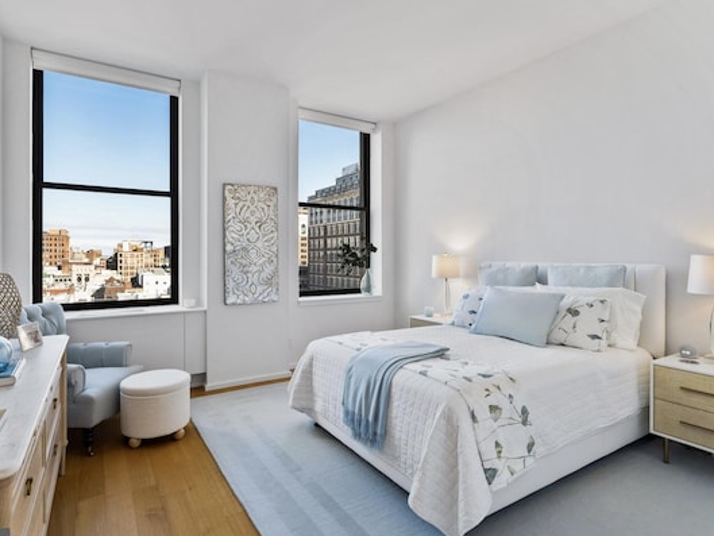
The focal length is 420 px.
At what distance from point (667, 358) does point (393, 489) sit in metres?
1.90

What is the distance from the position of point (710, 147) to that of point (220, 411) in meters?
3.87

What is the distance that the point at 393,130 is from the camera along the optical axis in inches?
207

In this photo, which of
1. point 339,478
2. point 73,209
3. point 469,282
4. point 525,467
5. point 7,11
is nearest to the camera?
point 525,467

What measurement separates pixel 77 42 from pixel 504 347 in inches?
153

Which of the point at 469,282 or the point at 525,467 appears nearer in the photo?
the point at 525,467

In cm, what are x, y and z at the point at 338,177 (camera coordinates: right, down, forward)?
(-24, -112, 517)

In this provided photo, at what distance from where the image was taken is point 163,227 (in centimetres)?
404

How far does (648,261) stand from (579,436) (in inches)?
58.2

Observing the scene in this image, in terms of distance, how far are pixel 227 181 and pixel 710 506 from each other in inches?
157

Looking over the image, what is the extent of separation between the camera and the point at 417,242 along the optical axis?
4.93 meters

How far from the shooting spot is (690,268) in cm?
257

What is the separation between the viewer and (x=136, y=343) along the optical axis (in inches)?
140

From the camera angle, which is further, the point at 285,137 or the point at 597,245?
the point at 285,137

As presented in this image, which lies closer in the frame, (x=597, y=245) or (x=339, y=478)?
(x=339, y=478)

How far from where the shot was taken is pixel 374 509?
2.05 m

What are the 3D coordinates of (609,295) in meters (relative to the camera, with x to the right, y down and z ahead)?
(1.71, 0.18, 2.87)

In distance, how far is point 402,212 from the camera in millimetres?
5155

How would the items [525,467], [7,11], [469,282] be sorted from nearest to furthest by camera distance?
1. [525,467]
2. [7,11]
3. [469,282]

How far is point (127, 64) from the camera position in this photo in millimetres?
3586

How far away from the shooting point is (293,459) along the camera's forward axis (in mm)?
2522

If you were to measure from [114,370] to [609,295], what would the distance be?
3481 millimetres

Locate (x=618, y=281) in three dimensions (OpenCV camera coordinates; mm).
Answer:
(1836, 95, 2974)
